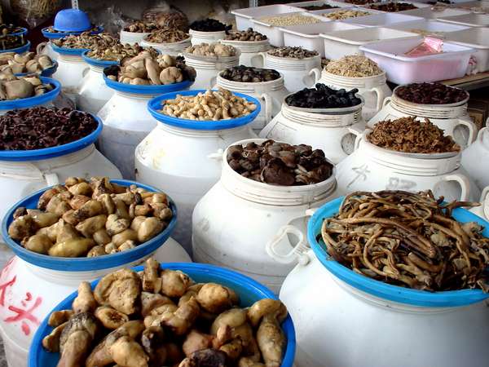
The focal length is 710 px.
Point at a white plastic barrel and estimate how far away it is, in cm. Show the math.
Pixel: (187, 157)
Edges: (173, 234), (236, 94)
Size in pixels = √((236 − 173)² + (234 − 94)²) = 154 px
Real size ≈ 48.2 cm
Distance from the camera = focal length × real size / size in pixels = 710 × 48.2 / 154 = 222.2 cm
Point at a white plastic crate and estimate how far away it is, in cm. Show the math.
Pixel: (418, 64)
Edges: (365, 55), (468, 64)
Size in pixels = √((468 − 365)² + (64 − 55)²) = 103 px
Real size ≈ 45.9 cm
Distance from the camera = focal length × real size / size in pixels = 710 × 45.9 / 103 = 316.4 cm
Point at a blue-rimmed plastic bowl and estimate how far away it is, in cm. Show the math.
Pixel: (196, 123)
Edges: (148, 110), (256, 117)
Size in pixels = √((256 − 148)² + (117 − 110)²) = 108 px
Real size ≈ 33.4 cm
Distance from the camera = focal length × real size / size in pixels = 710 × 33.4 / 108 = 219.6 cm
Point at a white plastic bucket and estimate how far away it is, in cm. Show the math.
Pixel: (254, 223)
Edges: (192, 245), (331, 196)
Size in pixels = √((331 − 192)² + (245 − 196)²) = 147 px
Real size ≈ 39.1 cm
Distance from the camera = focal length × real size / size in pixels = 710 × 39.1 / 147 = 188.9 cm
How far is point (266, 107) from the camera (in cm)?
262.2
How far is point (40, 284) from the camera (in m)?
1.734
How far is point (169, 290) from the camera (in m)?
1.507
